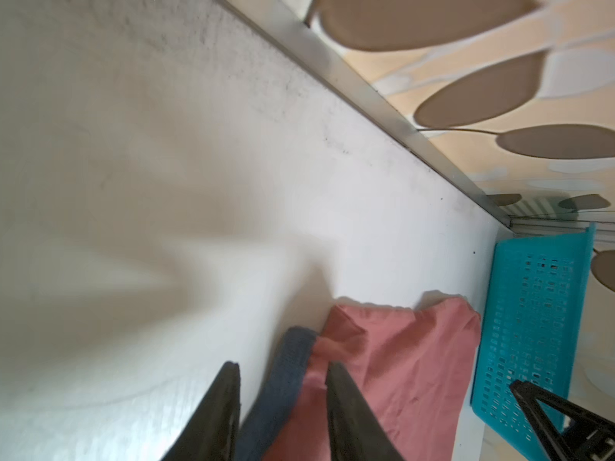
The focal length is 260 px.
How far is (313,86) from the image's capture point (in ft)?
0.458

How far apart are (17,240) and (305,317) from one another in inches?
5.09

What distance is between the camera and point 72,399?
0.263ft

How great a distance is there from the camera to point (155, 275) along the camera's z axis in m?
0.094

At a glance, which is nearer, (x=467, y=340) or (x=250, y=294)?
(x=250, y=294)

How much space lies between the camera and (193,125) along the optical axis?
0.321 ft

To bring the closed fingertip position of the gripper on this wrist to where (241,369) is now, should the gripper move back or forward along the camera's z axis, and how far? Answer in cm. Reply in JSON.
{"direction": "forward", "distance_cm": 3.3}

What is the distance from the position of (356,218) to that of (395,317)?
98 mm

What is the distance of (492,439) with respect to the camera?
62.8cm

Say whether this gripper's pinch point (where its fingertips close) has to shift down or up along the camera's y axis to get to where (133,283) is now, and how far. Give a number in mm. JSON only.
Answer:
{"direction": "up", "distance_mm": 32}

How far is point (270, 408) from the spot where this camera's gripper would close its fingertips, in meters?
0.054

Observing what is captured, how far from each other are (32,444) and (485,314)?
549 mm

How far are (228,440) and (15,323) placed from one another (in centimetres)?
7.2

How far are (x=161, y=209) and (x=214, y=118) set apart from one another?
4.1 centimetres

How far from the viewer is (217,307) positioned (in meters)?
0.114

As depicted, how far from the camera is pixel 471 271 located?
383 mm

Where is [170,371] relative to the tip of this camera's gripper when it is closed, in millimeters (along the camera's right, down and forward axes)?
(-48, 4, 8)

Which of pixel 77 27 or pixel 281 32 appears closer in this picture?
pixel 77 27

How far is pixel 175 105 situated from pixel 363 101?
0.491 ft

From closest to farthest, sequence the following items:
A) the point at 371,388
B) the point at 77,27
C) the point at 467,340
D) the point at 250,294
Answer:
the point at 77,27 < the point at 250,294 < the point at 371,388 < the point at 467,340

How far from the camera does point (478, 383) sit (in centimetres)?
45.6

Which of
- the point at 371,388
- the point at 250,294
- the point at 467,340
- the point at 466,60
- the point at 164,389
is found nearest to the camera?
the point at 164,389

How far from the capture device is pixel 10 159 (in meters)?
0.065

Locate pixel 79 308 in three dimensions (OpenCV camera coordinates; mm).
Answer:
(-76, 24, 79)

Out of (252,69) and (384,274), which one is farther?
(384,274)

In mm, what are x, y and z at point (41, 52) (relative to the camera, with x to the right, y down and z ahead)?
(-76, -48, 67)

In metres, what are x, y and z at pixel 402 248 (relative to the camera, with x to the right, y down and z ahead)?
(0.082, 0.015, 0.234)
